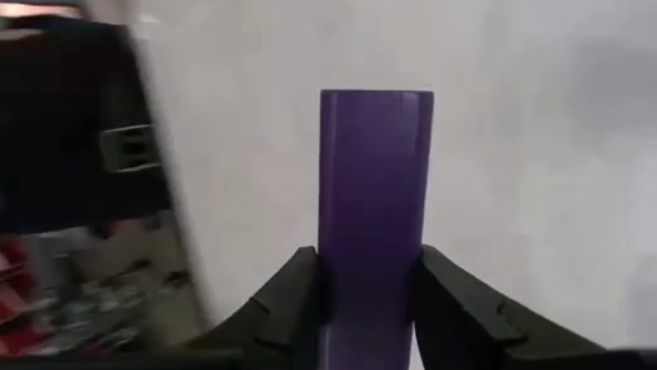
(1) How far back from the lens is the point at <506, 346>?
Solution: Roughly 6.0 centimetres.
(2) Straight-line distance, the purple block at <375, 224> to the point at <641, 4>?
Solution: Approximately 14.8 centimetres.
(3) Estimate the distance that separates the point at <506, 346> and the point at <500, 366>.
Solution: I'd say 0.3 centimetres.
